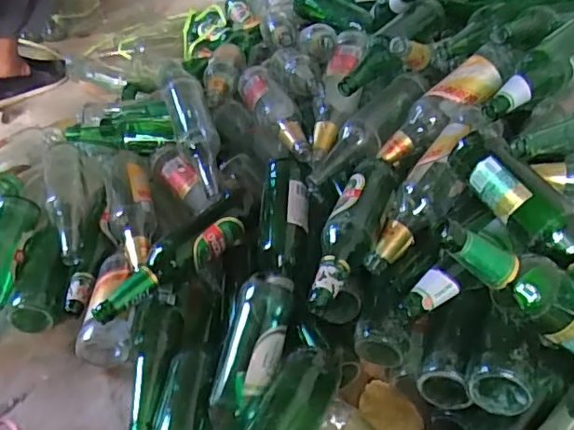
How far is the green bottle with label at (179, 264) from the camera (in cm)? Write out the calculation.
Opposite edges: (92, 313), (246, 203)
Physical span ~ 26.0 cm
Span in pixels = sqrt((246 - 92)**2 + (313 - 203)**2) = 189 px
Focal length ~ 550 px
Depth = focal length * physical span / span in pixels = 550 * 26.0 / 189 = 75.7 cm
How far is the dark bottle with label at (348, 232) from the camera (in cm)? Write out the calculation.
Opposite edges: (388, 161), (311, 306)
Physical span ~ 21.2 cm
Span in pixels = sqrt((388 - 311)**2 + (306 - 161)**2) = 164 px
Depth = focal length * physical span / span in pixels = 550 * 21.2 / 164 = 71.1 cm
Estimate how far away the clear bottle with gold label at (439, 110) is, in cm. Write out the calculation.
Opposite edges: (382, 160), (514, 49)
Physical span ~ 25.3 cm
Span in pixels = sqrt((514 - 382)**2 + (160 - 49)**2) = 172 px
Depth = focal length * physical span / span in pixels = 550 * 25.3 / 172 = 80.9 cm
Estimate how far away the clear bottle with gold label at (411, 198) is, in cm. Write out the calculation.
Opposite edges: (469, 125), (371, 273)
Physical span ~ 23.8 cm
Span in pixels = sqrt((469 - 371)**2 + (273 - 125)**2) = 178 px
Depth = focal length * physical span / span in pixels = 550 * 23.8 / 178 = 73.5 cm
